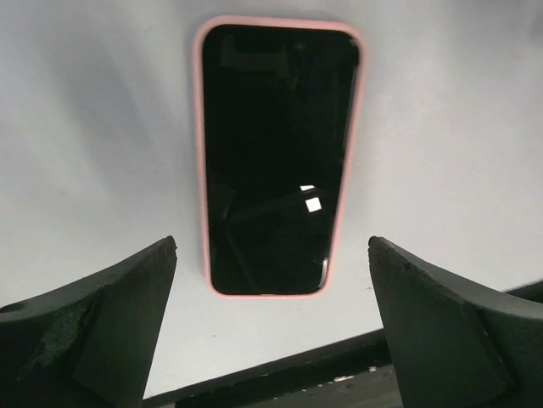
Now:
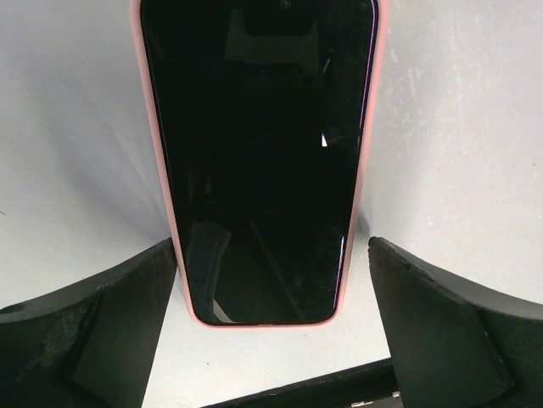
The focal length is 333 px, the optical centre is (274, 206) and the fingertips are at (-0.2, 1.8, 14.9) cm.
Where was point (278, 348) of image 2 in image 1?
[273, 322]
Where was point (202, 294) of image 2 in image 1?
[218, 261]
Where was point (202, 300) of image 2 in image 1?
[217, 267]
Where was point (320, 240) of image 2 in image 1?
[311, 221]
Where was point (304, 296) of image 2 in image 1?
[300, 268]
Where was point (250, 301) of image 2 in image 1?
[255, 270]
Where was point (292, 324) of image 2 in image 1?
[290, 294]
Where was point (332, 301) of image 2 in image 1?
[322, 274]
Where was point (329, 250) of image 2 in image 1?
[320, 230]
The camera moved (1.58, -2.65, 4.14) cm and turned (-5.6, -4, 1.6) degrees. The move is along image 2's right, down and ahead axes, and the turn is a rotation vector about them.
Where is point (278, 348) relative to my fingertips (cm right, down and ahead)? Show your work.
Match in image 1: (273, 322)
Lens distortion: small
With the camera's turn undone = (273, 322) rotated by (5.6, 4, -1.6) degrees = (299, 286)
Parallax in y = 286 - 348 = -62 px
Pixels from centre = 286 - 206 = 80 px
Depth = (focal length * move down - pixels from centre * move ahead) / parallax = (333 * (-2.65) - 80 * 4.14) / (-62) = (-882.45 - 331.2) / (-62) = -1213.65 / (-62) = 19.6 cm
Right of the camera = (x - centre x) * depth / focal length = (278 - 274) * 19.6 / 333 = 0.2 cm
Down from the camera = (y - centre y) * depth / focal length = (348 - 206) * 19.6 / 333 = 8.4 cm
Offset = (right, down, depth) - fingertips = (0.2, 8.4, 19.6) - (-0.2, 1.8, 14.9) = (0.4, 6.6, 4.7) cm
Between the fingers? no
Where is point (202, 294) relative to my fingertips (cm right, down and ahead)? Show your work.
Match in image 1: (218, 261)
Lens distortion: small
With the camera's turn undone = (218, 261) rotated by (5.6, 4, -1.6) degrees = (243, 229)
Parallax in y = 229 - 294 = -65 px
Pixels from centre = 229 - 206 = 23 px
Depth = (focal length * move down - pixels from centre * move ahead) / parallax = (333 * (-2.65) - 23 * 4.14) / (-65) = (-882.45 - 95.22) / (-65) = -977.67 / (-65) = 15.0 cm
Right of the camera = (x - centre x) * depth / focal length = (202 - 274) * 15.0 / 333 = -3.2 cm
Down from the camera = (y - centre y) * depth / focal length = (294 - 206) * 15.0 / 333 = 4.0 cm
Offset = (right, down, depth) - fingertips = (-3.2, 4.0, 15.0) - (-0.2, 1.8, 14.9) = (-3.0, 2.2, 0.1) cm
Between the fingers? maybe
